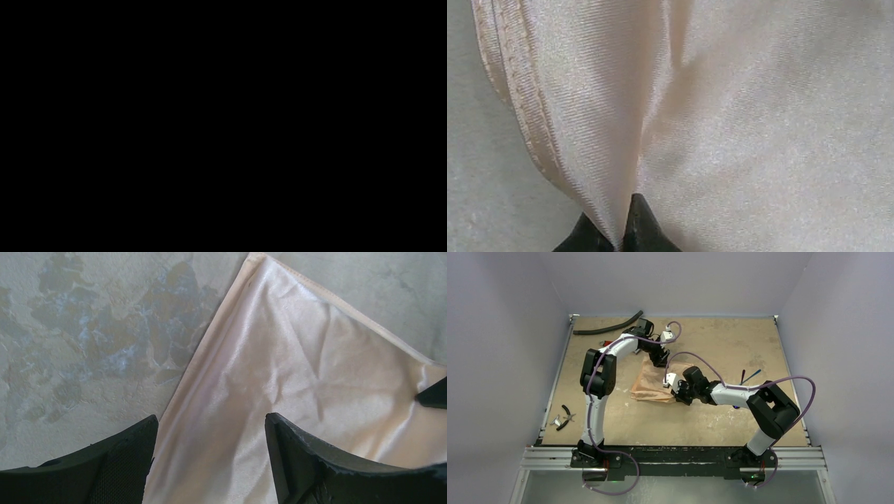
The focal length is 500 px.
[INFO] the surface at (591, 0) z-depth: 12.1 centimetres
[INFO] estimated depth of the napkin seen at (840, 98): 16.4 centimetres
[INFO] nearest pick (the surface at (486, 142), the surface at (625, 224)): the surface at (625, 224)
